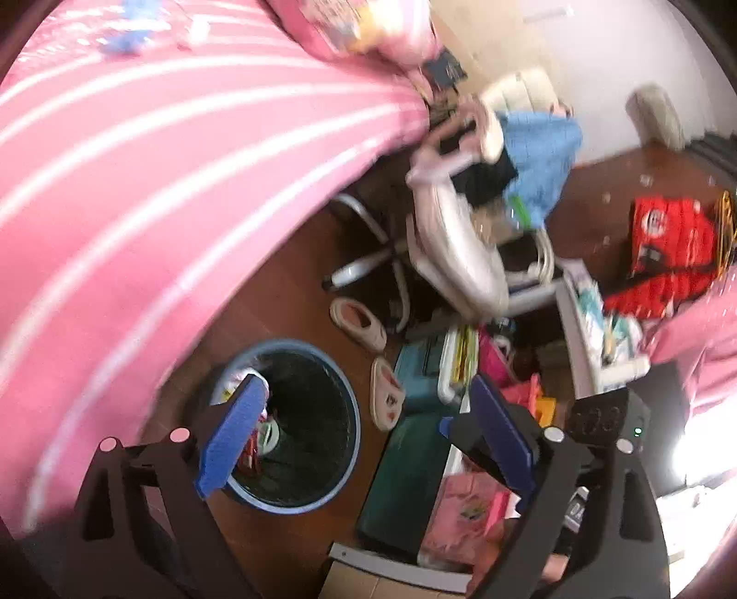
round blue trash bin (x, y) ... (341, 405)
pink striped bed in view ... 1.
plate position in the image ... Not visible.
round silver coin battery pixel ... No round silver coin battery in view.
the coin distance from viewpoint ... Not in the image.
